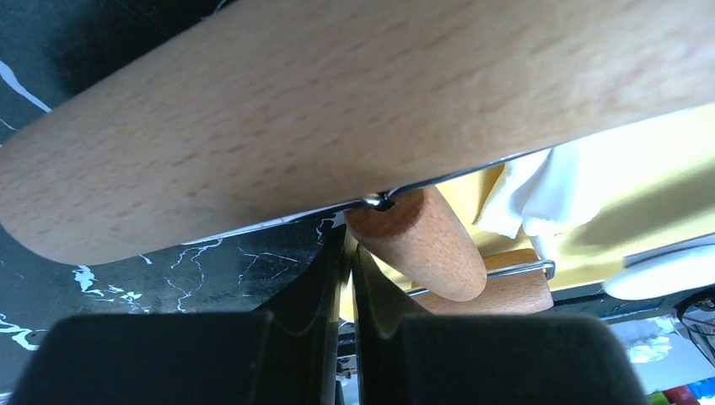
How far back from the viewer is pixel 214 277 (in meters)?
0.15

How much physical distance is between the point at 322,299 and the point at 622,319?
21.98 inches

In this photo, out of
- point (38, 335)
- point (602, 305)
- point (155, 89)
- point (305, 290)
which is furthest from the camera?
point (602, 305)

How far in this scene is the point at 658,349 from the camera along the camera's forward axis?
76.5cm

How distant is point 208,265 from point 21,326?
90 millimetres

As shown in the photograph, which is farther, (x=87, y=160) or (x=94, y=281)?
(x=94, y=281)

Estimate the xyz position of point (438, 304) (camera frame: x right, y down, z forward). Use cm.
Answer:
(3.9, 4.4, 16.3)

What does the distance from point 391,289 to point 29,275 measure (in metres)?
0.12

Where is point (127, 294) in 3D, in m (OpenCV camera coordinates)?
(-0.092, 0.036, 0.148)

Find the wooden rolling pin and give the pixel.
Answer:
(337, 110)

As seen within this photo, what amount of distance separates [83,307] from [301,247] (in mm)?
95

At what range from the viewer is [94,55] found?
0.07 metres

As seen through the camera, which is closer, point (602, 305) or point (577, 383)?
point (577, 383)

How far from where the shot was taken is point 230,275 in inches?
5.98

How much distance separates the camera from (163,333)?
0.107 feet

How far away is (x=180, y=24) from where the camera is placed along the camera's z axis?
0.07 m

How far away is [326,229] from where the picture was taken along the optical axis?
137 mm

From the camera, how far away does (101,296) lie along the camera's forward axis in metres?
0.14
